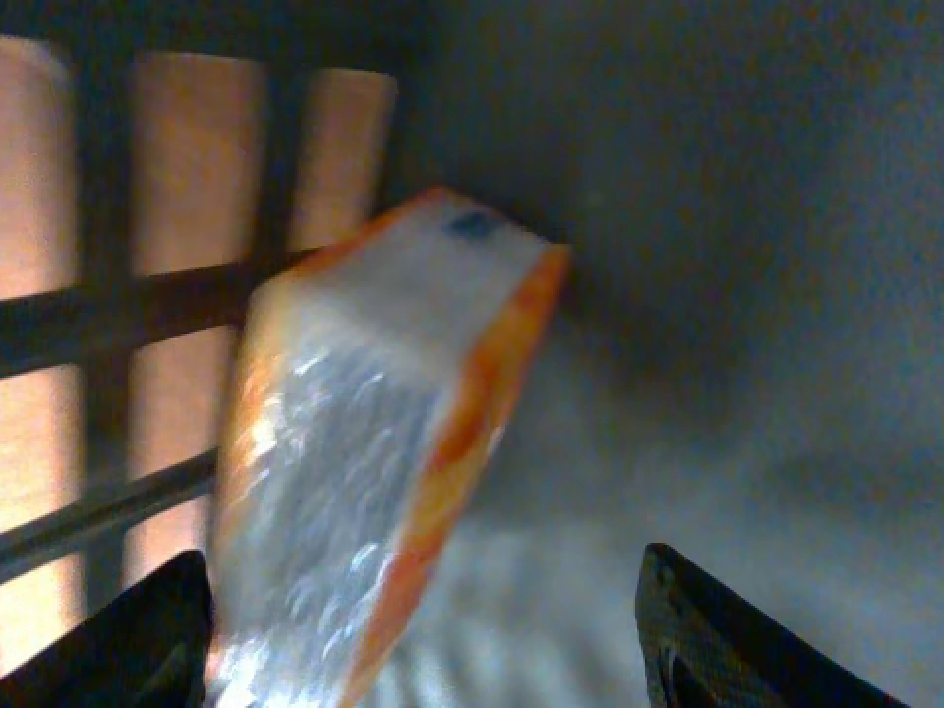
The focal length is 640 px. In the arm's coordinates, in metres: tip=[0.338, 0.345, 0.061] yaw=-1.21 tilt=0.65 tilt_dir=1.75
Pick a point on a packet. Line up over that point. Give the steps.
Packet: pixel (368, 443)
Going straight down, the gripper lands at: (422, 581)
Error right in the picture: about 0.004 m
Error up in the picture: about 0.030 m
Picture right, in the arm's axes = (cos(yaw), sin(yaw)) = (cos(-1.21), sin(-1.21)) = (0.353, -0.936)
Picture up, in the arm's axes = (-sin(yaw), cos(yaw)) = (0.936, 0.353)
Move = error right * picture right + error up * picture up = 0.004 * (0.353, -0.936) + 0.030 * (0.936, 0.353) = (0.029, 0.007) m
Goal = tip + move = (0.338, 0.345) + (0.029, 0.007) = (0.367, 0.352) m
Length of the move = sqrt(0.029^2 + 0.007^2) = 0.030 m
Lined up already (within 0.02 m)? 0.030 >= 0.02, so no
